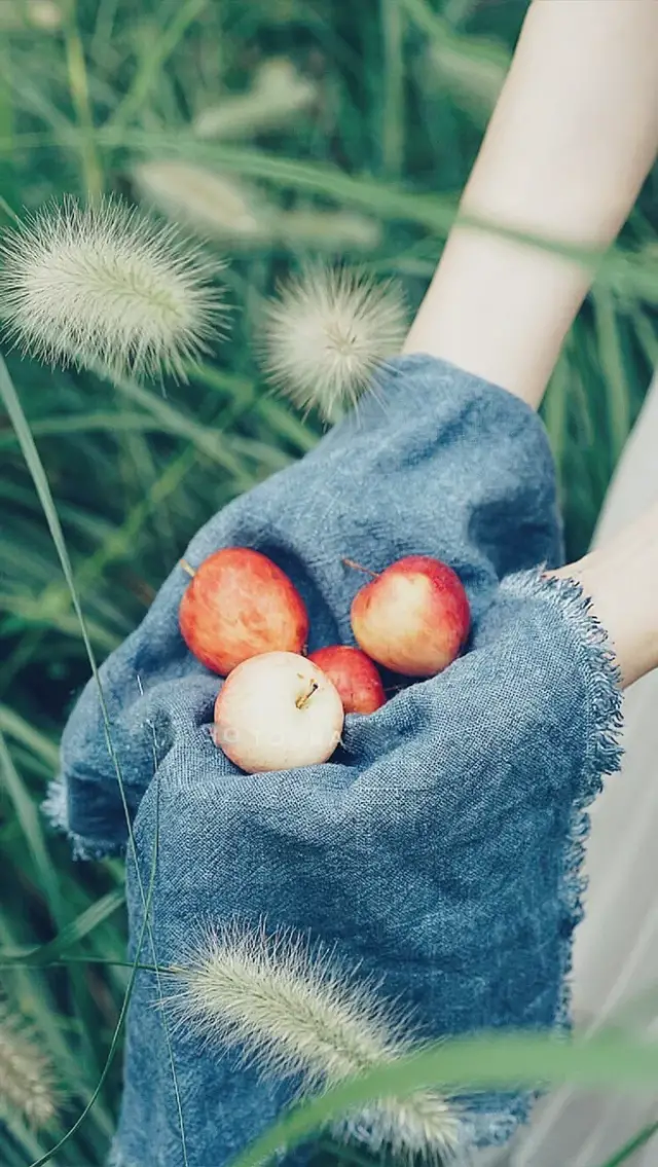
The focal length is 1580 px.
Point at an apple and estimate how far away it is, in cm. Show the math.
Pixel: (241, 610)
Edge pixels: (179, 614), (303, 606)
Size in the image = sqrt((303 - 179)^2 + (614 - 606)^2) = 124 px
Real size: about 4.4 cm
Distance = focal length * real size / size in the image = 1580 * 4.4 / 124 = 56.1 cm
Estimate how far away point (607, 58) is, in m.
0.596
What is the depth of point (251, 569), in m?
0.556
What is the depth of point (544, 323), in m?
0.611
